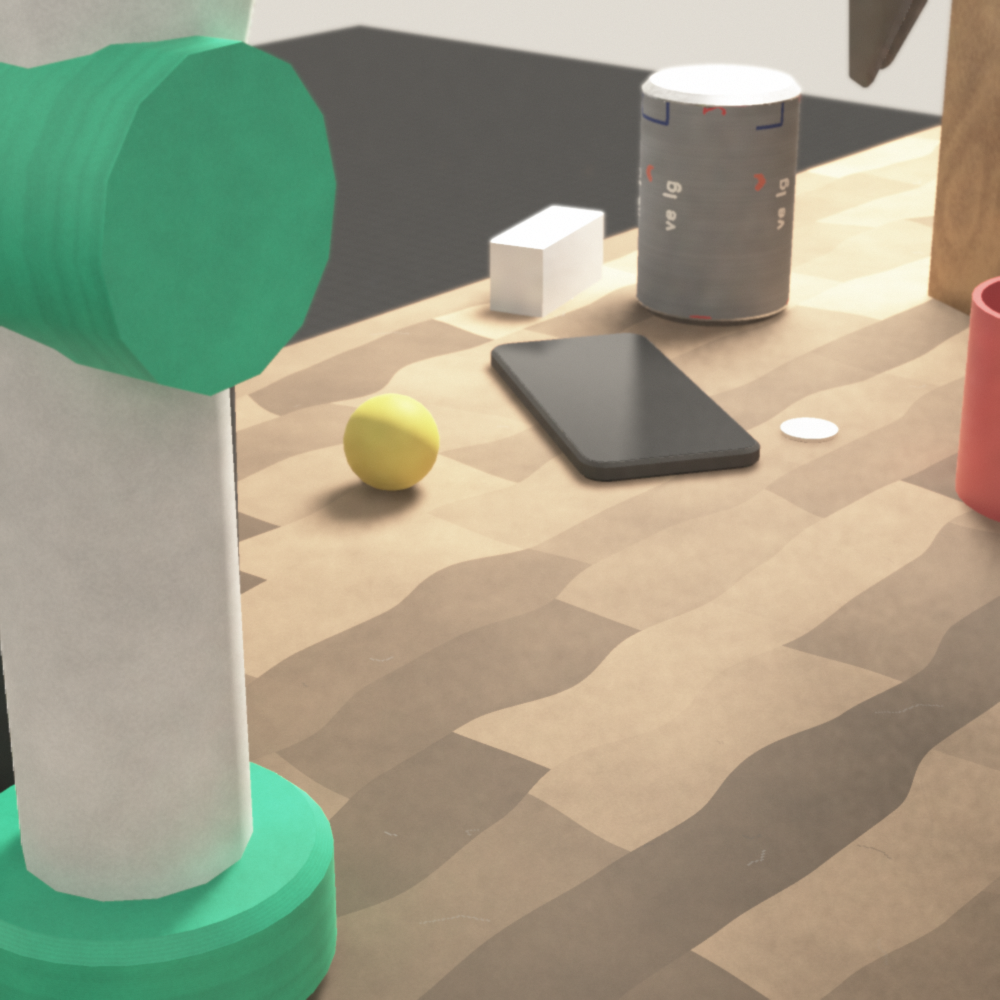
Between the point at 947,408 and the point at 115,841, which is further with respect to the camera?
the point at 947,408

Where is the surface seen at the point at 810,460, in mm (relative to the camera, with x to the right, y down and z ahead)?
(123, -16, 824)

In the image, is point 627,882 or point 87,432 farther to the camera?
point 627,882

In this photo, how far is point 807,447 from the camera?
2.747 ft

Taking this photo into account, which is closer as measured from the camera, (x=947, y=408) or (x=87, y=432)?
(x=87, y=432)

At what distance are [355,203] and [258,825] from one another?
4432 mm

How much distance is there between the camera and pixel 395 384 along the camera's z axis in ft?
2.98

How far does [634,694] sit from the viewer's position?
2.110ft

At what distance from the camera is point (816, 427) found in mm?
853

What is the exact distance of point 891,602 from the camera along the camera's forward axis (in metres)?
0.70

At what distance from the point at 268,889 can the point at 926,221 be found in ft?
2.55

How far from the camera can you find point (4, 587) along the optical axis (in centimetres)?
45.8

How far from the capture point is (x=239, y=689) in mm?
483

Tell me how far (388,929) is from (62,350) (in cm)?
18.4

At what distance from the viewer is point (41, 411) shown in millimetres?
432

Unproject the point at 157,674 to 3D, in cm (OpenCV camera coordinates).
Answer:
(-7.5, 3.8, 45.8)

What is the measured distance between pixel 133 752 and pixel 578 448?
37.7cm

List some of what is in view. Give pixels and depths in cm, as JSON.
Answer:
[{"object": "ball", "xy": [391, 442], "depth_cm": 77.3}, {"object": "can", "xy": [717, 194], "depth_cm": 95.4}]
